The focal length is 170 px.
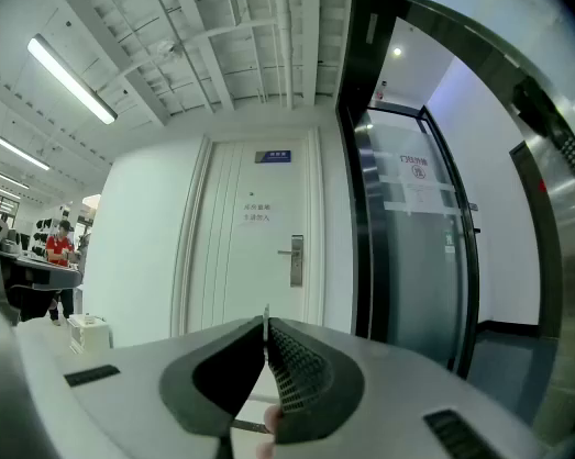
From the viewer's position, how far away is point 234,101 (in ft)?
5.300

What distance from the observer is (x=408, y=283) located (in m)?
0.828

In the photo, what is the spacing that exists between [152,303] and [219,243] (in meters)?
0.715

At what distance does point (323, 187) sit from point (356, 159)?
12.05 inches

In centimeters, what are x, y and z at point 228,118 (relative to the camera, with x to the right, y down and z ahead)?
(-59.7, -120.0, 152.7)

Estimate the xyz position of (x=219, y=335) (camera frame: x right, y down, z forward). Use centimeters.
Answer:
(-3.4, 5.5, 7.2)

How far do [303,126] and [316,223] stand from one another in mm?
967

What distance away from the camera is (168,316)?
2.975ft

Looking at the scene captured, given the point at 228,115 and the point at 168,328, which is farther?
the point at 228,115

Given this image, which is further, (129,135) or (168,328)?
(129,135)

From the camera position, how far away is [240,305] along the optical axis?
0.990m

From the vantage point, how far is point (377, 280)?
825 millimetres

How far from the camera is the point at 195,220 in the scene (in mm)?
1163

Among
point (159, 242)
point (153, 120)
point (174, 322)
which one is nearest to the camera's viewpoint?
point (174, 322)

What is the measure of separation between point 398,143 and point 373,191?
57.0 centimetres

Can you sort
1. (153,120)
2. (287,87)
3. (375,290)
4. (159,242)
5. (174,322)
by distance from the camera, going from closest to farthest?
(375,290) < (174,322) < (159,242) < (287,87) < (153,120)

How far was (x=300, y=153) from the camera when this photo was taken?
4.443 feet

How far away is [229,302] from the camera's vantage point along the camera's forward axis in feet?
3.269

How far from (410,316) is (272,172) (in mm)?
1357

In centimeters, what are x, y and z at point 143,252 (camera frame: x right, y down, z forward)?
(-117.1, 17.0, 105.7)

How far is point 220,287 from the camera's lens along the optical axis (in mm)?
1029

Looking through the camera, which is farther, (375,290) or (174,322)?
(174,322)

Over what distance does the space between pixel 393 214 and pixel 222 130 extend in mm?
1644
